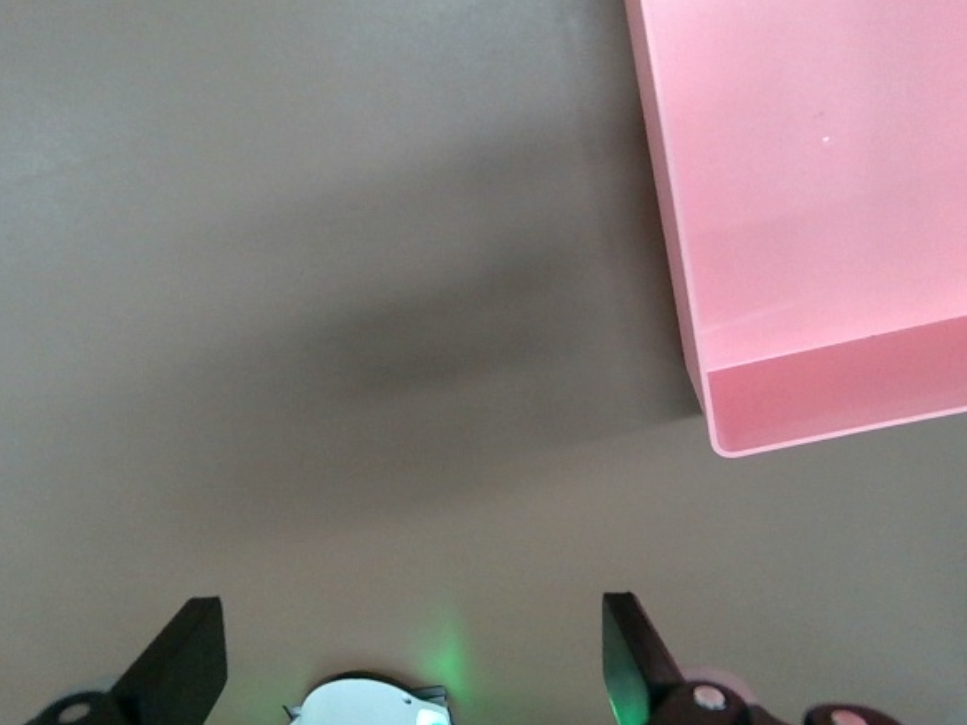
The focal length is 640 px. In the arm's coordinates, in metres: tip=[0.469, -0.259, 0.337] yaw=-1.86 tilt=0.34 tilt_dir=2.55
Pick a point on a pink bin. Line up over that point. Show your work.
Pink bin: at (813, 95)
Where the gripper would land: (485, 250)
Offset right in the picture ≈ 0.209 m
Offset up in the picture ≈ 0.105 m
Picture right, in the arm's axes = (cos(yaw), sin(yaw)) = (cos(-1.86), sin(-1.86)) = (-0.285, -0.958)
Picture up, in the arm's axes = (-sin(yaw), cos(yaw)) = (0.958, -0.285)
Move = offset right · picture right + offset up · picture up = 0.209 · (-0.285, -0.958) + 0.105 · (0.958, -0.285) = (0.041, -0.230) m
New position = tip + move = (0.469, -0.259) + (0.041, -0.230) = (0.510, -0.489) m
Distance to move = √(0.041² + (-0.230)²) = 0.234 m
Lined up before the move (within 0.02 m)? 0.234 ≥ 0.02, so no
